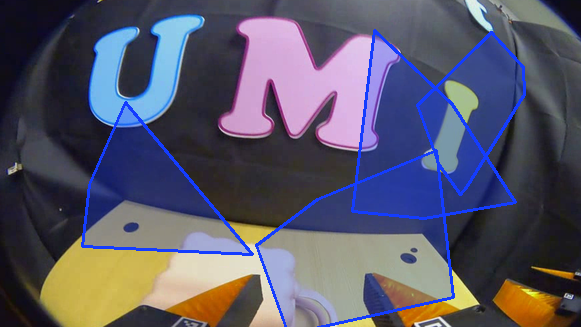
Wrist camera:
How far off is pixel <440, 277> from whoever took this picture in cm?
approx. 42.1cm
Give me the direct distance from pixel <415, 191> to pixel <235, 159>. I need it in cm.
approx. 50.7cm
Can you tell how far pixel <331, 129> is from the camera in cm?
approx. 46.4cm
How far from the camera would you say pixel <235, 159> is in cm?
approx. 48.7cm
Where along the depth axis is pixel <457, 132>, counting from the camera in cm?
approx. 47.5cm
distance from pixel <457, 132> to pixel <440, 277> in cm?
approx. 49.5cm
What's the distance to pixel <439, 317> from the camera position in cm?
approx. 5.3cm
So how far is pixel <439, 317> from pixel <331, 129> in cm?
approx. 44.3cm
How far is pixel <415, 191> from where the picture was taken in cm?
approx. 54.4cm
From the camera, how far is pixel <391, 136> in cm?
approx. 47.6cm
